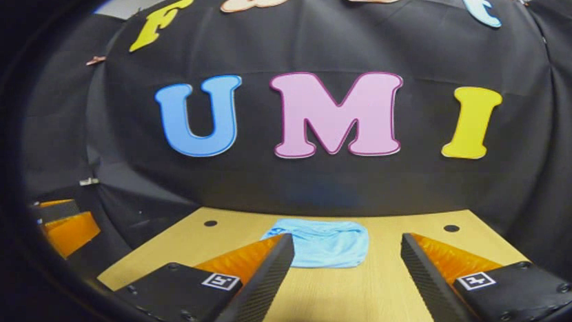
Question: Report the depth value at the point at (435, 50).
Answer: 368 mm.

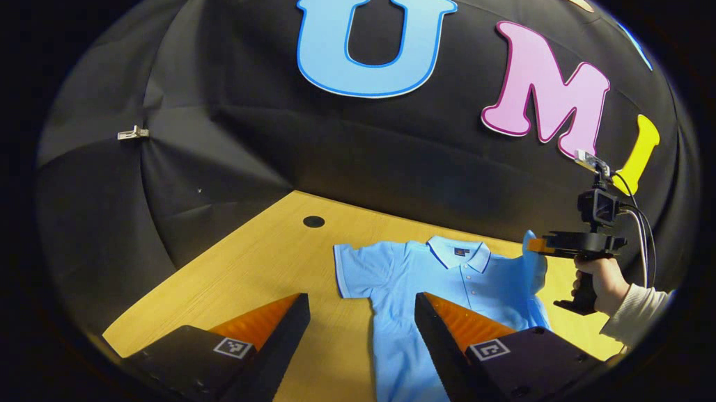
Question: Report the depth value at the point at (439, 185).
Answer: 493 mm.

